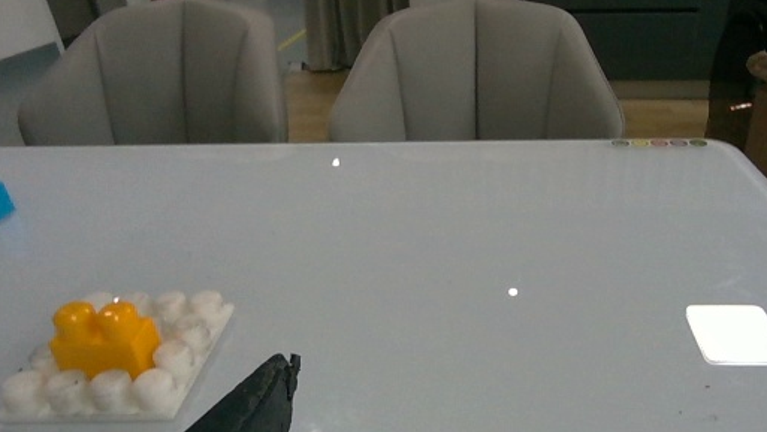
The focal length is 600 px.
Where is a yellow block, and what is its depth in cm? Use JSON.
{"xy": [112, 338], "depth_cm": 43.0}
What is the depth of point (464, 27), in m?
0.966
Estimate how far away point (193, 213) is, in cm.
71.5
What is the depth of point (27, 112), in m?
1.006
